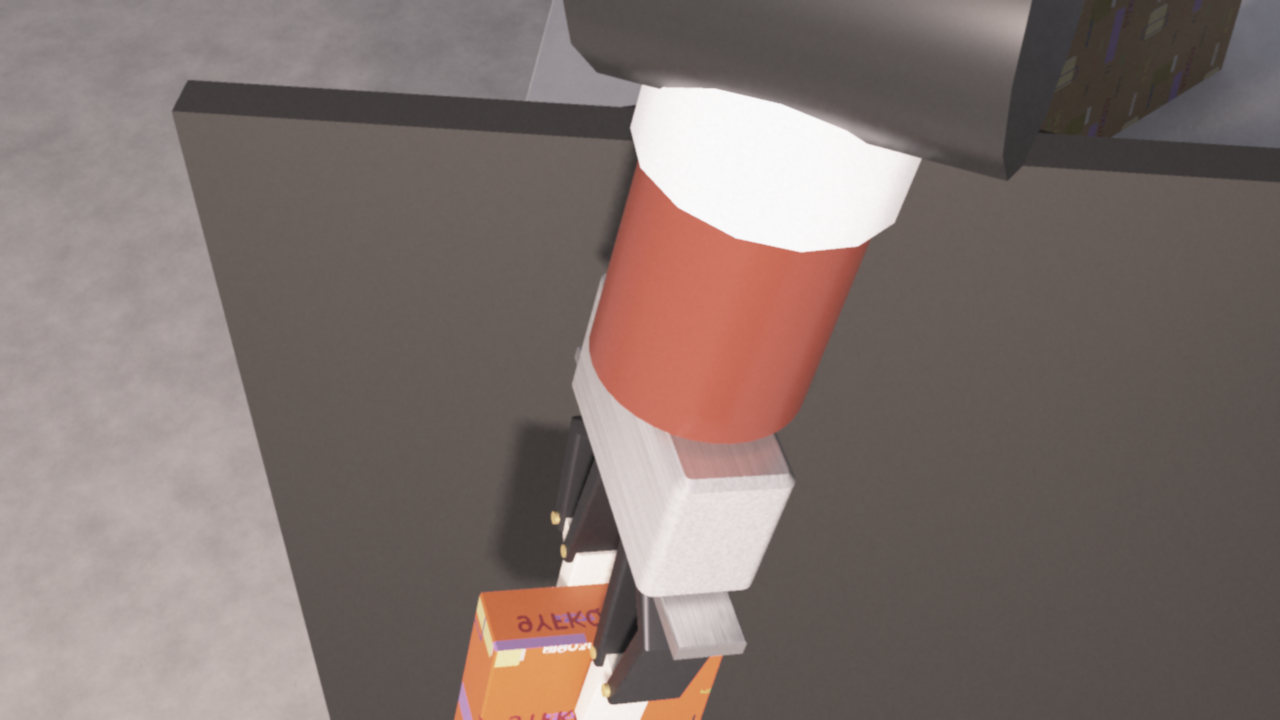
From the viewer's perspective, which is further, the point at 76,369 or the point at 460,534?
the point at 76,369

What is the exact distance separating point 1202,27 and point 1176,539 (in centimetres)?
70.3

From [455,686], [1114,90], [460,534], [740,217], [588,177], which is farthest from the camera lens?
[1114,90]

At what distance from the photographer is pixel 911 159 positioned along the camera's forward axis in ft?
1.331

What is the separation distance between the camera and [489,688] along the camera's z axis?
559 mm

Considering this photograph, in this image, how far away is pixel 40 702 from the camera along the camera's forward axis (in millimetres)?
1690

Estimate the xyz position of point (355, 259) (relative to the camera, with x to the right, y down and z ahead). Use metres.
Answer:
(-0.114, -0.040, 0.659)

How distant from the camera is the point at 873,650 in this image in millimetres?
808

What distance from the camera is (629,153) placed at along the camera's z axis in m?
0.605

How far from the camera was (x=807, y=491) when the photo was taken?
729 mm

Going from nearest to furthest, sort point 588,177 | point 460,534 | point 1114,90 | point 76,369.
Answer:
point 588,177
point 460,534
point 1114,90
point 76,369

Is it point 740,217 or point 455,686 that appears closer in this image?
point 740,217

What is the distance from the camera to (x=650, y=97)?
0.412 m

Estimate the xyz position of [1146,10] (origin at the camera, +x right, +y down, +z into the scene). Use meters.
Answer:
(0.378, -0.261, 1.224)

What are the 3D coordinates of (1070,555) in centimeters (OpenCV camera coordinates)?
(19.4, 8.8, 74.0)

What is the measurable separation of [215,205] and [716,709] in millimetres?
386

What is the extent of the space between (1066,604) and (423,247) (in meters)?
0.346

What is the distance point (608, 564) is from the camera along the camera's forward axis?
57.4cm

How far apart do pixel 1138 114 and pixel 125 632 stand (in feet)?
3.779

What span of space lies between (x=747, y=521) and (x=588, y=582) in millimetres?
124

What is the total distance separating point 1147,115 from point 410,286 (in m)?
0.846

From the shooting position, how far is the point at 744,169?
1.290ft

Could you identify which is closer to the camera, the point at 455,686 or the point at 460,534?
the point at 460,534
